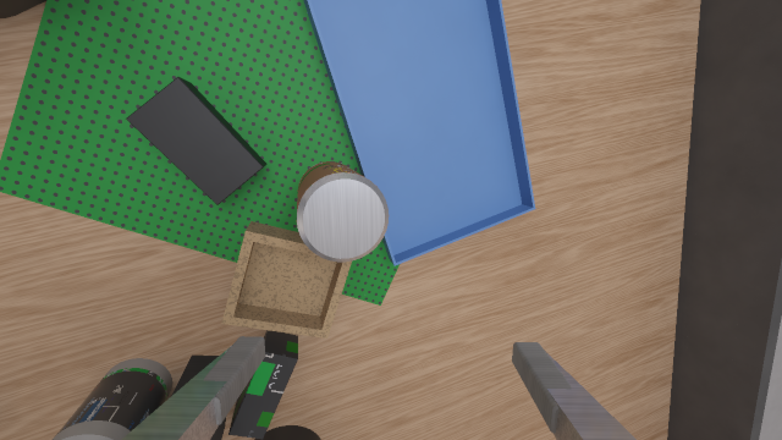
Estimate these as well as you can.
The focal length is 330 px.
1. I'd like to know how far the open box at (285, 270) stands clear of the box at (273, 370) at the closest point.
0.02m
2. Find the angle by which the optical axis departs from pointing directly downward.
21°
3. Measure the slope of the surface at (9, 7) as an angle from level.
90°
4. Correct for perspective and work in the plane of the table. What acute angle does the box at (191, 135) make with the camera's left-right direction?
52°
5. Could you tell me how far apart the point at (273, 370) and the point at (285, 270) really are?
0.10m
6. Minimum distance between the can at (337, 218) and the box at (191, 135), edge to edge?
0.03m
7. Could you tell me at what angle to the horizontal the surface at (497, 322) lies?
0°
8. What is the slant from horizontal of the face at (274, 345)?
90°
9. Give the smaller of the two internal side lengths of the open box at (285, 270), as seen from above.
0.08m
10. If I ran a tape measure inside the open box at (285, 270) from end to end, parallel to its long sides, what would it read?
0.09m
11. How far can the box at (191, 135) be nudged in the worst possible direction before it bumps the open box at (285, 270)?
0.03m
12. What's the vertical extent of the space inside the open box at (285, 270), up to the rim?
0.03m
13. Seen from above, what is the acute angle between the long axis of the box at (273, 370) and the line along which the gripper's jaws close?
65°
